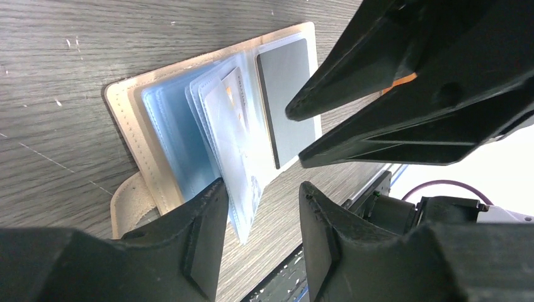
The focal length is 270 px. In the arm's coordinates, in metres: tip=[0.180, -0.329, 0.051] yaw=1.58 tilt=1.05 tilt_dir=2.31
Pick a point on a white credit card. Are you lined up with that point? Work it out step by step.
White credit card: pixel (232, 82)
Where the gripper would land, going straight down: (246, 180)
Error right in the image ≈ 0.006 m (measured in the arm's xy plane; from this camera angle, the point appears left of the landing spot)
Error up in the image ≈ 0.055 m
Image right, in the arm's axes = (cos(yaw), sin(yaw)) = (cos(1.58), sin(1.58)) = (-0.009, 1.000)
Image up, in the arm's axes = (-sin(yaw), cos(yaw)) = (-1.000, -0.009)
Move = error right × image right + error up × image up = 0.006 × (-0.009, 1.000) + 0.055 × (-1.000, -0.009) = (-0.055, 0.006) m
New position = tip + move = (0.180, -0.329) + (-0.055, 0.006) = (0.125, -0.323) m
Distance to move = √((-0.055)² + 0.006²) = 0.055 m
Lined up (within 0.02 m)? 0.055 ≥ 0.02, so no
